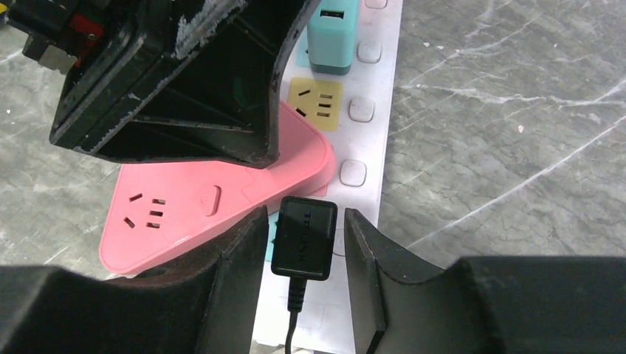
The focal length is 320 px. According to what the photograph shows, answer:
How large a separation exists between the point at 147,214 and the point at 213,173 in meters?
0.04

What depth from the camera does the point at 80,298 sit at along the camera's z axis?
0.04 m

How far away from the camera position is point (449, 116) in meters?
0.23

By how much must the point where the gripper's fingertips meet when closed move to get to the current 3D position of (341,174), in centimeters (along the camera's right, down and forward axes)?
(1.9, -1.9, 4.6)

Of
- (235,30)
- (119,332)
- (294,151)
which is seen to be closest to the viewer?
(119,332)

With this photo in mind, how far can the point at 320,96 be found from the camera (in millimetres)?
207

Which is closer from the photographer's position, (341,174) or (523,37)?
(341,174)

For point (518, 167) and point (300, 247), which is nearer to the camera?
point (300, 247)

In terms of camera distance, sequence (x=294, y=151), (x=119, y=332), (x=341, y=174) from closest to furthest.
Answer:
(x=119, y=332)
(x=294, y=151)
(x=341, y=174)

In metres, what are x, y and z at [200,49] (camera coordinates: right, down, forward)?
(-0.027, -0.029, 0.073)

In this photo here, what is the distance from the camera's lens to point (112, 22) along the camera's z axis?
8.9 cm

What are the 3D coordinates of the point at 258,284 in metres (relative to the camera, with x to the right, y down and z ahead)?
(-0.023, 0.041, 0.120)

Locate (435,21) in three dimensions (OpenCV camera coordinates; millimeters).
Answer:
(92, -121, 250)

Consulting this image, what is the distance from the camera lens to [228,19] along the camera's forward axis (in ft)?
0.23

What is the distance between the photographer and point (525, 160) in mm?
225

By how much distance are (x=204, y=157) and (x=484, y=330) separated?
119mm

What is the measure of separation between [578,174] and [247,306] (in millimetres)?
241

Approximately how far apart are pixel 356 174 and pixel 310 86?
0.215 feet

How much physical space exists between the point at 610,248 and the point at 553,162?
6.6cm

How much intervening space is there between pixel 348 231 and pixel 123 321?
0.250 ft

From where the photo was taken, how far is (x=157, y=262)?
165 mm

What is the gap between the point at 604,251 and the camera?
0.692 ft

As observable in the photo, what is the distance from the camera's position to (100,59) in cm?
8.3

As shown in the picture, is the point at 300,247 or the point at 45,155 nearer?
the point at 300,247

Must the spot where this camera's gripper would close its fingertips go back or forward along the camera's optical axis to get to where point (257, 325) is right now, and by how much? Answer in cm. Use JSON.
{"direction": "forward", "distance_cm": 3.1}

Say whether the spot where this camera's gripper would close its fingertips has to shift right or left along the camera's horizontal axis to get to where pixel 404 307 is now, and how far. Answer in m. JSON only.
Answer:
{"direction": "right", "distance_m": 0.019}

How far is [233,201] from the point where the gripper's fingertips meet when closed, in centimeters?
4.1
